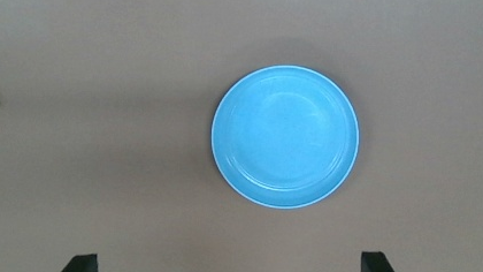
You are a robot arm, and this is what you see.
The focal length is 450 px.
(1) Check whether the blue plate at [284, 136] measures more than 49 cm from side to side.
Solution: No
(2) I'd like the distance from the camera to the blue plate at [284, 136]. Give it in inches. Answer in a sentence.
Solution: The distance from the camera to the blue plate at [284, 136] is 24.4 in.
